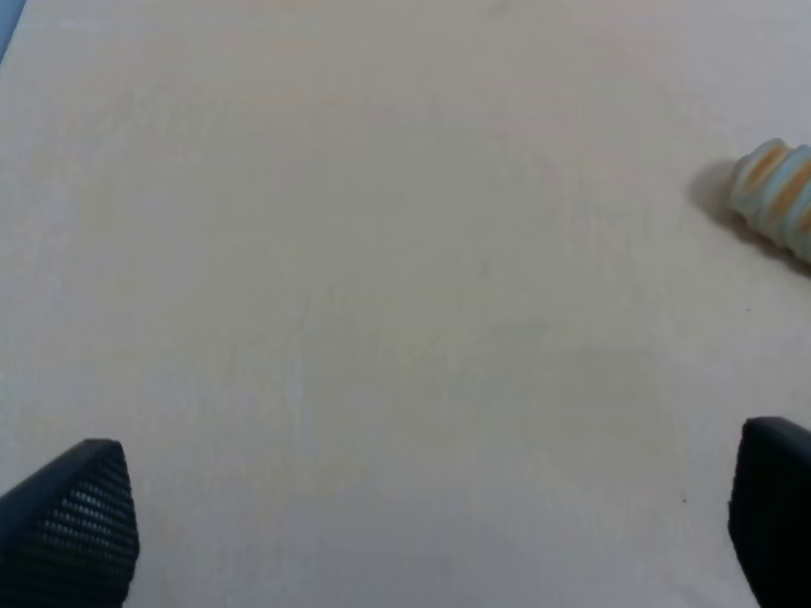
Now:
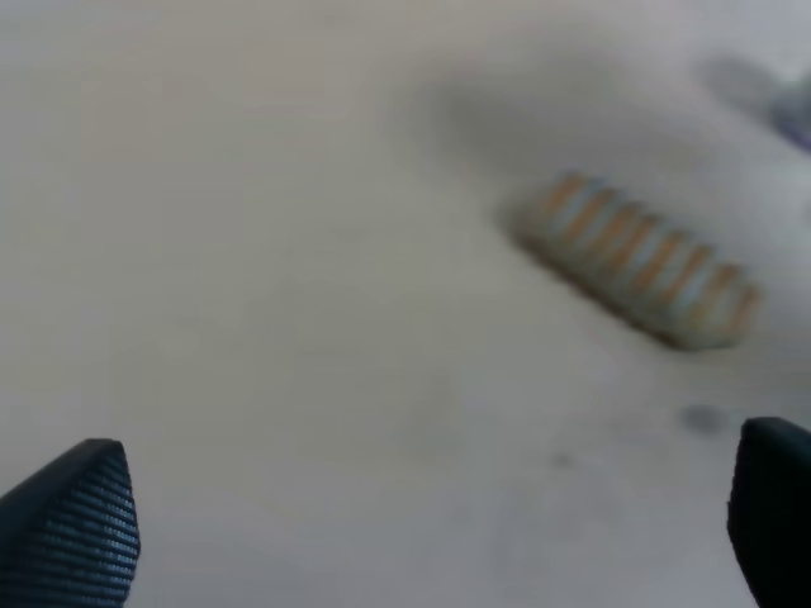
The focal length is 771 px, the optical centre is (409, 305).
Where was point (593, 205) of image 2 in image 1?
[802, 174]
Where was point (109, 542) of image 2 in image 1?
on the gripper
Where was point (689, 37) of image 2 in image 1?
out of view
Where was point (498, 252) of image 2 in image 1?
[696, 229]
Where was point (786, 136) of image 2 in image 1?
out of view
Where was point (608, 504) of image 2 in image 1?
out of view
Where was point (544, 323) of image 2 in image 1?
[749, 299]
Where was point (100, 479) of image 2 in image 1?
on the gripper
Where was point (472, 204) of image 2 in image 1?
[665, 183]
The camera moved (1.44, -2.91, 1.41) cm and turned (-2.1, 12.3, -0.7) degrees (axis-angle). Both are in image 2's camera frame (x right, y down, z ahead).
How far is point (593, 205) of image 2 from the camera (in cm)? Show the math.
Same point in image 1: (802, 174)
Lens distortion: small
Corrected for the turn = (802, 174) rotated by (2.1, -12.3, 0.7) degrees = (615, 160)
Shift in y = 160 − 205 = -45 px
Pixels from centre = 160 − 305 = -145 px
Depth = (focal length × move down − pixels from centre × move ahead) / shift = (771 × (-2.91) − (-145) × 1.41) / (-45) = (-2243.61 − (-204.45)) / (-45) = -2039.16 / (-45) = 45.3 cm
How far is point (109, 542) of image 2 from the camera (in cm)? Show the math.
Same point in image 1: it moves with the camera, so can't triangulate
Depth by eye ≈ 11.7 cm
